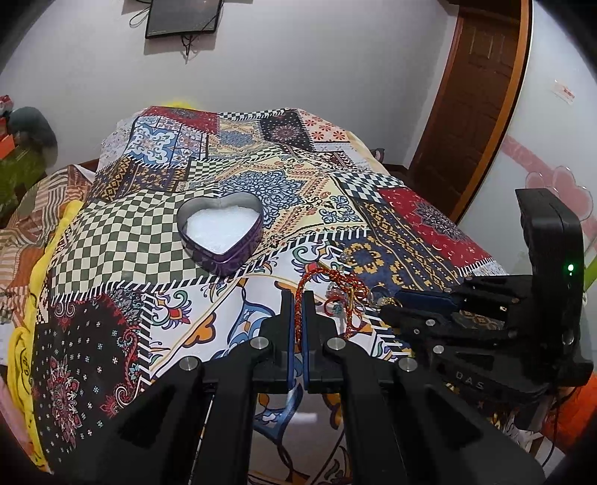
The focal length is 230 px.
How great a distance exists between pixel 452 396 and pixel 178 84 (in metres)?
1.498

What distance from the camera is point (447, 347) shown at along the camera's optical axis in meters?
0.109

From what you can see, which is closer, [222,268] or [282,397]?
[282,397]

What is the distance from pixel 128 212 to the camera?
0.815ft

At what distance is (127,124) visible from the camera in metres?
0.407

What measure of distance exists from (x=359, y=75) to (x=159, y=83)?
4.372 feet

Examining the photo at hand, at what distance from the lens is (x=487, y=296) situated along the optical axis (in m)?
0.133

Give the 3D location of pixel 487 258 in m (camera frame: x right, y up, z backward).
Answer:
(0.312, -0.030, -0.285)

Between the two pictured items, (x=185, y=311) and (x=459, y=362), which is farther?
(x=185, y=311)

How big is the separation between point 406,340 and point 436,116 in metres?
2.210

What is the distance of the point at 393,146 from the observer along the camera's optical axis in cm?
191.5

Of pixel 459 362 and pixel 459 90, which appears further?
pixel 459 90

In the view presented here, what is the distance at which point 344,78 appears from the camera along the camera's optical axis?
1.294 meters

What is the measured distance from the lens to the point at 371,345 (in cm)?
15.0

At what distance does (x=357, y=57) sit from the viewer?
3.900ft

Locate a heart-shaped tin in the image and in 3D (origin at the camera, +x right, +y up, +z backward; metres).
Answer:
(220,233), at (-0.083, 0.007, -0.234)

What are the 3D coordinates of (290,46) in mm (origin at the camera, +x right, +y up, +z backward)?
(-54, 1182, -1021)

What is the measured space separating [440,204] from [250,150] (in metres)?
1.784

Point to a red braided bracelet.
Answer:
[299, 310]
